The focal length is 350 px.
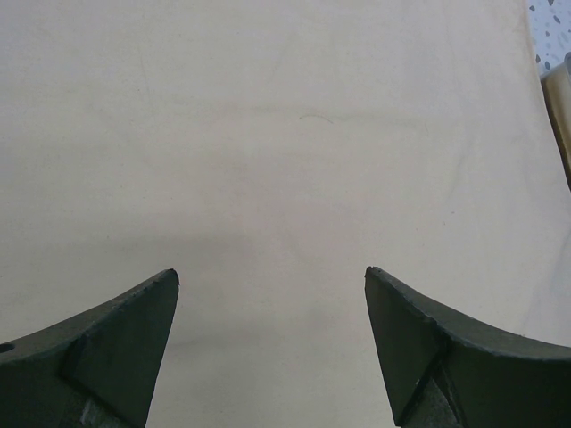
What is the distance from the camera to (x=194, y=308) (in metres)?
0.224

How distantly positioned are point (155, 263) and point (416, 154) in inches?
10.09

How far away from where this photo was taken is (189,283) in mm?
227

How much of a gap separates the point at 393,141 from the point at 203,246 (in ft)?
0.675

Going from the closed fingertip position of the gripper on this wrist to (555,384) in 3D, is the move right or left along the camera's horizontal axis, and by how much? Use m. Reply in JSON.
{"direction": "right", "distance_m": 0.045}

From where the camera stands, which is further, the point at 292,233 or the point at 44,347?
the point at 292,233

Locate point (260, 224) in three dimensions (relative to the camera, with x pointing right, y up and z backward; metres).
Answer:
(-0.023, -0.005, -0.257)

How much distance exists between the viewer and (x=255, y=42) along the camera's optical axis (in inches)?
11.70

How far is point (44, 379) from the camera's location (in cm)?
6.6

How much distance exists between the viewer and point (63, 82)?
0.746 feet

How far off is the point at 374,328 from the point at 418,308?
42mm

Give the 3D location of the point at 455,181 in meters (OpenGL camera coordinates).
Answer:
(0.166, 0.036, -0.351)

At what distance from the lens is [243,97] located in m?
0.278

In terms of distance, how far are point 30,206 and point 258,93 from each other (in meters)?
0.179

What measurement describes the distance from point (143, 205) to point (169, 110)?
0.245 ft

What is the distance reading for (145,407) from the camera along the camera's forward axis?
0.113 meters

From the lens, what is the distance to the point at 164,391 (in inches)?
8.10

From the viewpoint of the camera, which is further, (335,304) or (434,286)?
(434,286)

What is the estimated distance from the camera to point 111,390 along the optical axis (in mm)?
90

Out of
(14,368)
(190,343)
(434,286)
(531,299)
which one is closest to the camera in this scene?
(14,368)

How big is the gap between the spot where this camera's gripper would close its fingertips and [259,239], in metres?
0.107

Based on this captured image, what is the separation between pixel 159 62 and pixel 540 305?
1.385ft

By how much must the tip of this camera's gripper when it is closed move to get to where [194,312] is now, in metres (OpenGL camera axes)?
(-0.055, -0.037, -0.075)

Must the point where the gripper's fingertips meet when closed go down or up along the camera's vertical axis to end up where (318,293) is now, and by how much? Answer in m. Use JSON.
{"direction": "down", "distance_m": 0.033}

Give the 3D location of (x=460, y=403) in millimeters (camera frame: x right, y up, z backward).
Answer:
(34, -38, -70)

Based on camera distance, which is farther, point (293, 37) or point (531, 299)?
point (531, 299)

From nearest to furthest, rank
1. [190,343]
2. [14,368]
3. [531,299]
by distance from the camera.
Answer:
[14,368]
[190,343]
[531,299]
